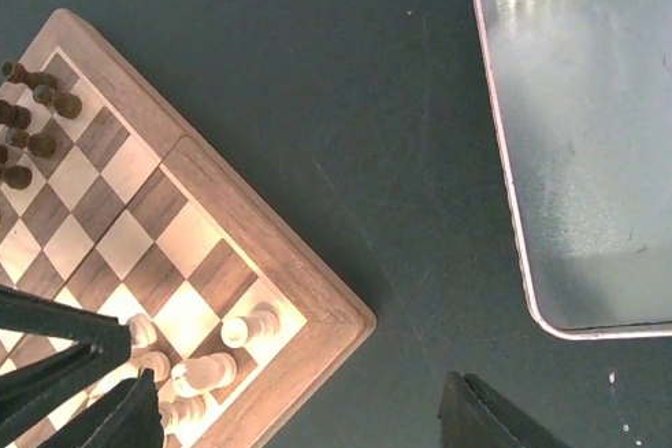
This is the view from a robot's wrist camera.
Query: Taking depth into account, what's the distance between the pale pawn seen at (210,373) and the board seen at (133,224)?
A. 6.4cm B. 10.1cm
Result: B. 10.1cm
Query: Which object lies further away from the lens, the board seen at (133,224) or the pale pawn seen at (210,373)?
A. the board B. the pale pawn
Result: A. the board
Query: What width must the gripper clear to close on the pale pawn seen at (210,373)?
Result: 1.6cm
